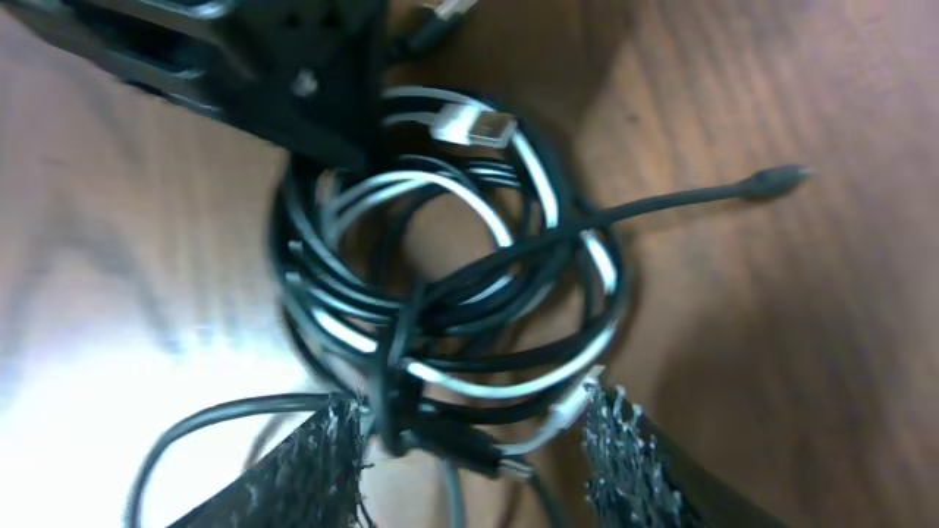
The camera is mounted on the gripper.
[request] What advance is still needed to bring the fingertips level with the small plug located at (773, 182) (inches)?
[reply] Approx. 4.3in.
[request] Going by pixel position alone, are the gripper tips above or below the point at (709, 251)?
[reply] In the image, the gripper tips are below the point at (709, 251).
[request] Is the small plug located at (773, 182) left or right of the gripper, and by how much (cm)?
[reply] Just about 12.0cm right.
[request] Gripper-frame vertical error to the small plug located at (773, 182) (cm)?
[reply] Shift 2.3cm up.
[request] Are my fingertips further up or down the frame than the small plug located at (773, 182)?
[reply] In the frame, the fingertips appear further down.
